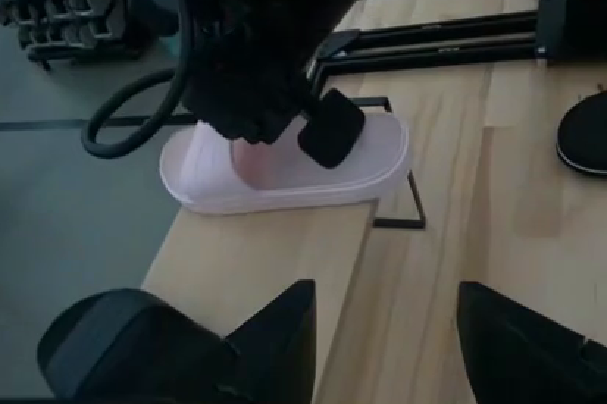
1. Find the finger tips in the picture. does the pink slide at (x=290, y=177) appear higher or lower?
Higher.
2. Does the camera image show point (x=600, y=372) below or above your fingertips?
Below.
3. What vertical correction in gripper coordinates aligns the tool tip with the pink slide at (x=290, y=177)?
4.1 cm down.
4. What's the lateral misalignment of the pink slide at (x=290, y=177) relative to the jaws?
5.5 cm left.
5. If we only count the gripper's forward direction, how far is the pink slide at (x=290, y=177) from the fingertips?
28.1 cm.
